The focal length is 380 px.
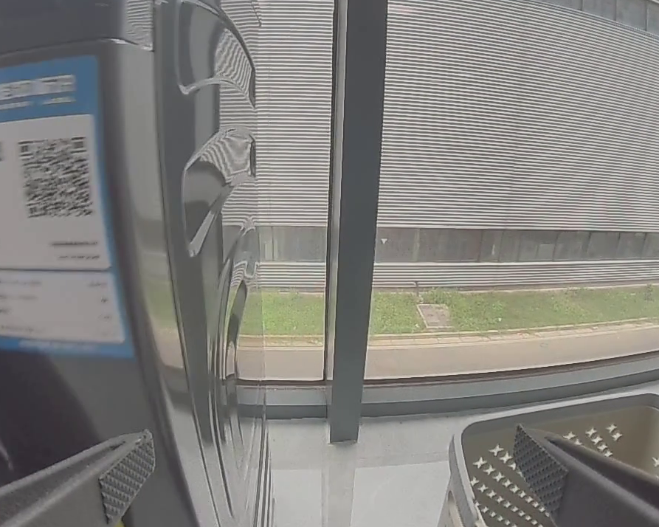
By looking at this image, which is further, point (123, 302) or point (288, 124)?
point (288, 124)

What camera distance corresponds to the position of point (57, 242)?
0.116 m

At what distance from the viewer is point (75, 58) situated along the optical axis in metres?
0.095

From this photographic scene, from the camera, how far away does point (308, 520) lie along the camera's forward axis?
643 millimetres

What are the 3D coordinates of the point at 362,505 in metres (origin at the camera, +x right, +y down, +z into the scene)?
(0.065, 0.473, 0.679)

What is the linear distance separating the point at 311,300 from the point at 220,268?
606 millimetres

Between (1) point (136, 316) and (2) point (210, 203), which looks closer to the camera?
(1) point (136, 316)

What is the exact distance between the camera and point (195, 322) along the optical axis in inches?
7.61

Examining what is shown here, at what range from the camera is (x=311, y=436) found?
84.9cm

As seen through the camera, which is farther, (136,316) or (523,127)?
(523,127)

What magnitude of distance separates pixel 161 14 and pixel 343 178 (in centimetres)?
50.5

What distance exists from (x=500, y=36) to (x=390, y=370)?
2.723 feet

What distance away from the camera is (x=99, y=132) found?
0.106 m

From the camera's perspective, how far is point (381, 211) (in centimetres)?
81.4

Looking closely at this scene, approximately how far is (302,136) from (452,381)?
2.374 ft

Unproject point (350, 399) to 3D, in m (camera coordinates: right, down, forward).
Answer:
(0.044, 0.291, 0.793)

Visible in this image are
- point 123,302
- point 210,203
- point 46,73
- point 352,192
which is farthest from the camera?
point 352,192

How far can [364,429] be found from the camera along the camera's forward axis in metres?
0.875

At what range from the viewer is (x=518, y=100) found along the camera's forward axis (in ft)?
2.412

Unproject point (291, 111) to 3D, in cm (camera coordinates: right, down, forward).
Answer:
(-7.3, -29.5, 70.8)

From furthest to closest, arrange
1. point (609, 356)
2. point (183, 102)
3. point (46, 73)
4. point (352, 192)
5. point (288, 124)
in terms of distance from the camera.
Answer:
point (609, 356) → point (288, 124) → point (352, 192) → point (183, 102) → point (46, 73)

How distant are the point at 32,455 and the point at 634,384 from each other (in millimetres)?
1391

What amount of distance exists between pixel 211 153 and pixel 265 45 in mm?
557
